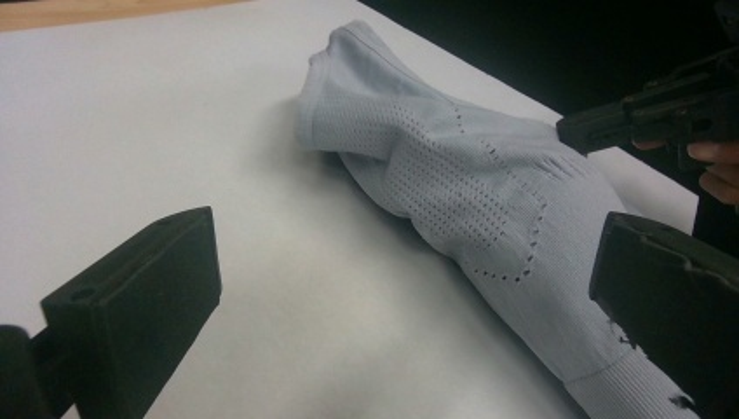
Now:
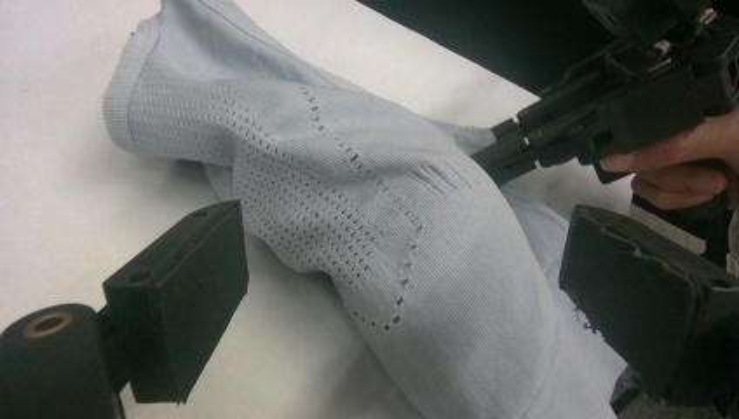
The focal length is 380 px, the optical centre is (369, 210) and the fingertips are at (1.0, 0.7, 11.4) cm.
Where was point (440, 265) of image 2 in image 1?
[563, 232]
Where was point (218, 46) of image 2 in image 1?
[373, 75]
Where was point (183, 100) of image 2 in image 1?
[360, 106]
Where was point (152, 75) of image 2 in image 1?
[332, 91]
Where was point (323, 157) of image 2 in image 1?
[469, 150]
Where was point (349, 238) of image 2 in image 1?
[487, 211]
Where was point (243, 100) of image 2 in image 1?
[408, 107]
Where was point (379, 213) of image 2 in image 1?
[510, 194]
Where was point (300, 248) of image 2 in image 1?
[443, 221]
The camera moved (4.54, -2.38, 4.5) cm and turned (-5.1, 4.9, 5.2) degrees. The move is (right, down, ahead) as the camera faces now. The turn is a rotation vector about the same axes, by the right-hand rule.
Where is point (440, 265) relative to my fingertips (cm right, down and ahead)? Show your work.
Match in image 1: (563, 232)
Lens distortion: small
Corrected for the turn = (563, 232) rotated by (5.1, -4.9, -5.2) degrees = (523, 182)
Shift in x = 523 − 440 = 83 px
Pixels from centre = 523 − 369 = 154 px
Depth = (focal length × move right − pixels from centre × move ahead) ÷ shift = (380 × 4.54 − 154 × 4.5) ÷ 83 = (1725.2 − 693) ÷ 83 = 1032.2 ÷ 83 = 12.4 cm
Right of the camera = (x − centre x) × depth ÷ focal length = (440 − 369) × 12.4 ÷ 380 = 2.3 cm
Down from the camera = (y − centre y) × depth ÷ focal length = (265 − 210) × 12.4 ÷ 380 = 1.8 cm
Offset = (right, down, depth) − fingertips = (2.3, 1.8, 12.4) − (1.0, 0.7, 11.4) = (1.3, 1.1, 1.0) cm
Between the fingers? maybe
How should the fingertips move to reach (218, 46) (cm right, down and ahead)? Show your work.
Match in image 1: (373, 75)
Lens distortion: small
Corrected for the turn = (373, 75) rotated by (5.1, -4.9, -5.2) degrees = (326, 37)
Shift in x = 326 − 218 = 108 px
Pixels from centre = 326 − 369 = -43 px
Depth = (focal length × move right − pixels from centre × move ahead) ÷ shift = (380 × 4.54 − (-43) × 4.5) ÷ 108 = (1725.2 − (-193.5)) ÷ 108 = 1918.7 ÷ 108 = 17.8 cm
Right of the camera = (x − centre x) × depth ÷ focal length = (218 − 369) × 17.8 ÷ 380 = -7.1 cm
Down from the camera = (y − centre y) × depth ÷ focal length = (46 − 210) × 17.8 ÷ 380 = -7.7 cm
Offset = (right, down, depth) − fingertips = (-7.1, -7.7, 17.8) − (1.0, 0.7, 11.4) = (-8.1, -8.4, 6.4) cm
Between the fingers? no
